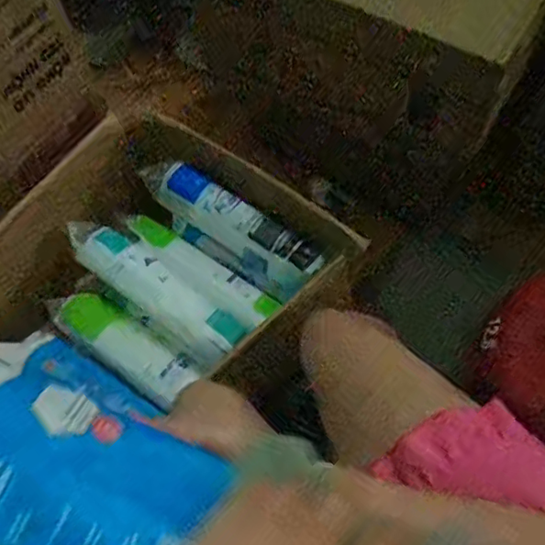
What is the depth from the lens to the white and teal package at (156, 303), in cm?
79.7
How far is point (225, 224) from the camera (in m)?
0.811
